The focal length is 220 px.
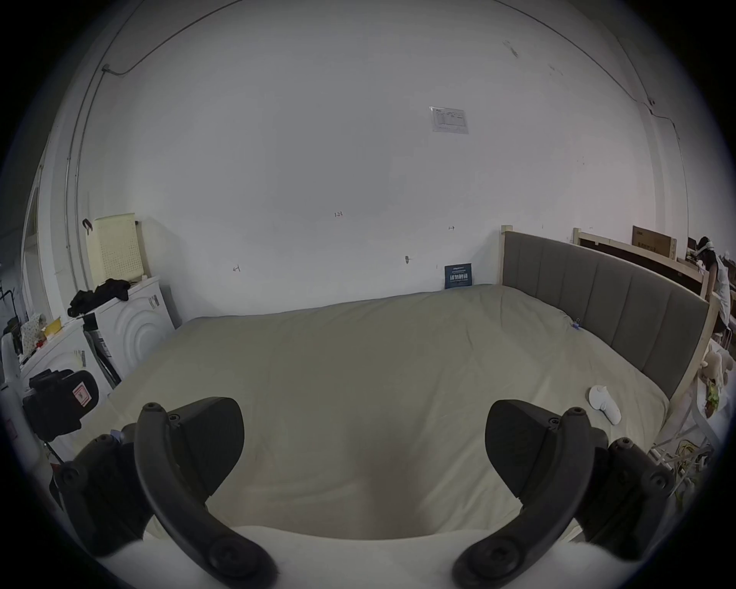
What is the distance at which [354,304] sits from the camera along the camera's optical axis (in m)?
1.108

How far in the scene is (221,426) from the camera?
0.205 ft

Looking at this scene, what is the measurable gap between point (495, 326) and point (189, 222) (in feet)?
5.579

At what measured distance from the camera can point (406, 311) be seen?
0.969m

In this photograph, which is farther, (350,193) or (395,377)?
(350,193)

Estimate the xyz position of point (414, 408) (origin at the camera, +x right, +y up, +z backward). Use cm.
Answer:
(11.0, -27.0, -46.8)

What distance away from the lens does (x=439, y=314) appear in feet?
2.941

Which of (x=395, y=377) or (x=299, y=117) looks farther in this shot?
(x=299, y=117)

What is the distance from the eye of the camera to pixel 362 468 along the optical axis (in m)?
0.335

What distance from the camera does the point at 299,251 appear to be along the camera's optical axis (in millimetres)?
1117

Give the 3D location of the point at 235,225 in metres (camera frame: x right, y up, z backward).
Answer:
(-0.742, 0.392, -1.042)

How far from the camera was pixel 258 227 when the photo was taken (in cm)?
105.8

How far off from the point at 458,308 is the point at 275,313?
3.276 ft

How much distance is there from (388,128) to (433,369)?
3.745 feet

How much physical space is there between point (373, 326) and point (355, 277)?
0.397 m

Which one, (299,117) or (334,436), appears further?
(299,117)

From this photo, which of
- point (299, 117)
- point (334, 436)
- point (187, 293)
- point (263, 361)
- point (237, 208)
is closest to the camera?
point (334, 436)

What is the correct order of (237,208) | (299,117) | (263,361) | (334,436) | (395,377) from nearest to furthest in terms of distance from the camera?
(334,436) → (395,377) → (263,361) → (299,117) → (237,208)

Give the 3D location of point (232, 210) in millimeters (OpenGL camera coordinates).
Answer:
(-760, 473, -1013)

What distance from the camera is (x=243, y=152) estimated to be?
0.906m

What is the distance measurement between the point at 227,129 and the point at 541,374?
179.2 centimetres

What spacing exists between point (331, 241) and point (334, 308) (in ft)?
1.150

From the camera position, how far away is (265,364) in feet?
2.231
